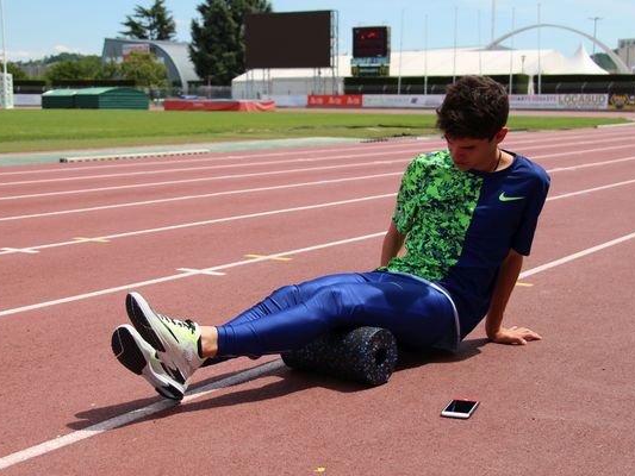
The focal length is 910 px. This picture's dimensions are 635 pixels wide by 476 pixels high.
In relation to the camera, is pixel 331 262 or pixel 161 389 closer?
pixel 161 389

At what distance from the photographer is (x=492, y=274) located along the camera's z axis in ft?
16.9

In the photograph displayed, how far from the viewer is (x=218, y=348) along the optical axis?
4.27 metres

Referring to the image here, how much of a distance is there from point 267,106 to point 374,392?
63.6m

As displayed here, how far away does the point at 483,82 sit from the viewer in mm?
4675

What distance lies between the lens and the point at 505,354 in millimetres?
5418

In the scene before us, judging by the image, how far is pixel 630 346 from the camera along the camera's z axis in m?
5.59

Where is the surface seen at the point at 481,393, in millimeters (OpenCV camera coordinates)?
(846, 800, 4686)

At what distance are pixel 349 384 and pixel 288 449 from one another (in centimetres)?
96

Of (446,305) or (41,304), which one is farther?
(41,304)

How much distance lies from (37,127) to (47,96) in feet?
112

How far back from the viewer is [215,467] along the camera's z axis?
3.68 meters

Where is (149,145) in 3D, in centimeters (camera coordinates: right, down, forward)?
(-492, -270, 2649)

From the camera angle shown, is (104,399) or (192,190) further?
(192,190)

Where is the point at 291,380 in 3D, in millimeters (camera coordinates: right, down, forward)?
(-142, 772, 4920)

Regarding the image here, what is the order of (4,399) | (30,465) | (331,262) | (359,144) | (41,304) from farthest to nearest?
(359,144) > (331,262) > (41,304) > (4,399) > (30,465)

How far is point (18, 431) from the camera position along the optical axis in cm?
410

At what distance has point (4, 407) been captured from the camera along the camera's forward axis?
441 cm

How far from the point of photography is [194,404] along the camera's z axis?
14.8 feet

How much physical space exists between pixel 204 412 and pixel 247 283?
3.11m

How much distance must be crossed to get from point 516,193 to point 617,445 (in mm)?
1569

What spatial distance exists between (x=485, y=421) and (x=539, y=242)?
18.8ft

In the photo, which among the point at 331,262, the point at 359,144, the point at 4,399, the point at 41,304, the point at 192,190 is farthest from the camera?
the point at 359,144
